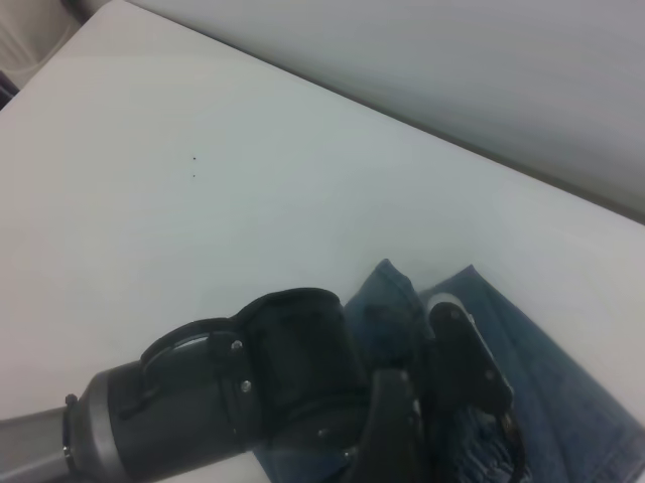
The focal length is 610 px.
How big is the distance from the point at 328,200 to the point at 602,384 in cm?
30.8

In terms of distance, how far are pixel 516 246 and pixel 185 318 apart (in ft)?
1.090

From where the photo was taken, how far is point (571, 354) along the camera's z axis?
0.500 metres

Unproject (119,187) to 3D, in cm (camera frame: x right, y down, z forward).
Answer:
(-23.8, -7.2, 74.3)

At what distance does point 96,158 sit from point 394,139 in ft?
1.250

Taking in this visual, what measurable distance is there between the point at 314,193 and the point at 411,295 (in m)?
0.165

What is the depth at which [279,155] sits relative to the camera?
693 mm

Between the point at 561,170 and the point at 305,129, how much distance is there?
0.276m

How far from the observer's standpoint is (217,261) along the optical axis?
0.651 m

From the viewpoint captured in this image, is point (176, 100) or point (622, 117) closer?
point (622, 117)

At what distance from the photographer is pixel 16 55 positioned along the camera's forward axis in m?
0.879

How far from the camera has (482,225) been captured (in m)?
0.579

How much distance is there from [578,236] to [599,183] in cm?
8.2

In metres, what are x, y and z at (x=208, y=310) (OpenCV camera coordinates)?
(-0.111, 0.065, 0.626)

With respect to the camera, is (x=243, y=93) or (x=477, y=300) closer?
(x=477, y=300)

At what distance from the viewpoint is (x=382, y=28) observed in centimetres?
58.6

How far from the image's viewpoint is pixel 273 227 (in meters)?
0.649

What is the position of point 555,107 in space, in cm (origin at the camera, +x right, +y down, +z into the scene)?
(20.6, -12.1, 53.4)

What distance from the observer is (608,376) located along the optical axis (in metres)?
0.485

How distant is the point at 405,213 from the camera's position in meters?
0.609
